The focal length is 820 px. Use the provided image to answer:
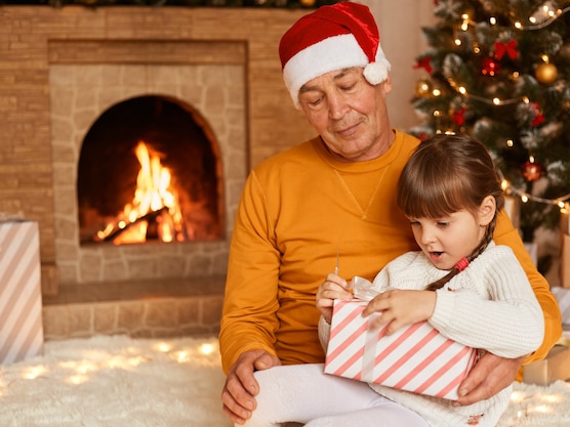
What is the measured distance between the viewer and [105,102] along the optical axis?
3.70m

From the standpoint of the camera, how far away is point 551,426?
217 cm

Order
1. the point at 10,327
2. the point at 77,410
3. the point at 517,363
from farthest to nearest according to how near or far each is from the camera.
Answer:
1. the point at 10,327
2. the point at 77,410
3. the point at 517,363

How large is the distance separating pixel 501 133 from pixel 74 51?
6.11 ft

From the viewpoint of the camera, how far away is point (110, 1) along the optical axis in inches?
138

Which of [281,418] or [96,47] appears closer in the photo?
[281,418]

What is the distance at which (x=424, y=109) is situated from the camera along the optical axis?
319 cm

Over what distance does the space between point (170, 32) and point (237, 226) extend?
5.89ft

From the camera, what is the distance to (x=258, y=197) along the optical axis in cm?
204

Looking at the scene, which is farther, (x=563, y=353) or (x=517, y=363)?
(x=563, y=353)

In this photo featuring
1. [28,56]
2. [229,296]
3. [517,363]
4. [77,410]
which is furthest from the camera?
[28,56]

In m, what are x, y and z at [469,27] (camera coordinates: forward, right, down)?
(3.19, 0.71, -0.72)

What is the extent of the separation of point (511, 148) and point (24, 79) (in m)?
2.03

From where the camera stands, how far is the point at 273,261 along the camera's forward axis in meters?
2.02

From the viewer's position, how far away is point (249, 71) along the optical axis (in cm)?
374

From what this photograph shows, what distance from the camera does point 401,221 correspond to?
198 centimetres

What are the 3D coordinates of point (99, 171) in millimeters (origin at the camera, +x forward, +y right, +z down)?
(3925, -879, -200)

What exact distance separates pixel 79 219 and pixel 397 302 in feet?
8.70

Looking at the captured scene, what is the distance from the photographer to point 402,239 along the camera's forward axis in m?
1.97

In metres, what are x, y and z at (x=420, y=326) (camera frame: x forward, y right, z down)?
(1.58, 0.26, 0.22)

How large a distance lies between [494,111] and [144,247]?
169cm

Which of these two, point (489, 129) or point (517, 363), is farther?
point (489, 129)

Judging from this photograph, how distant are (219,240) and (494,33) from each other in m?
1.60
